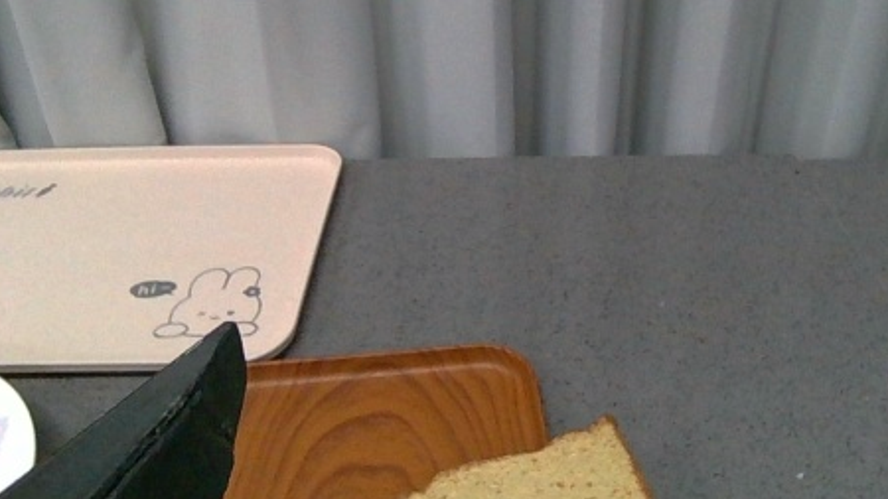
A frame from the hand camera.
Question: Tell me the up/down offset of the wood-grain tray located at (340,436) relative to the end effector's line of sight in the wrist image. Tell me briefly.
Answer: 28 cm down in the tool frame.

Question: what is distance of the wood-grain tray located at (340,436) to the camera
Tell me briefly.
Answer: 44 cm or so.

Question: Which direction and how far sideways to align the fingertips with the wood-grain tray located at (340,436)? Tell me briefly.
Answer: Roughly 9 cm to the left.

